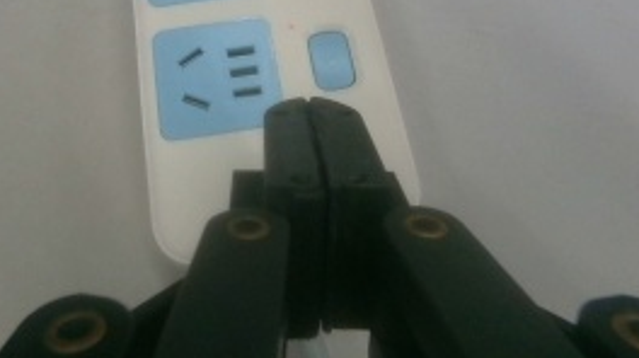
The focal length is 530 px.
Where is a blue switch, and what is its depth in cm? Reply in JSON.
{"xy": [330, 59], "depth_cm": 15.0}
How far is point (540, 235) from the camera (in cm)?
16.0
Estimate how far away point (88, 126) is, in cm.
17.4
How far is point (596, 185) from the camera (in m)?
0.165
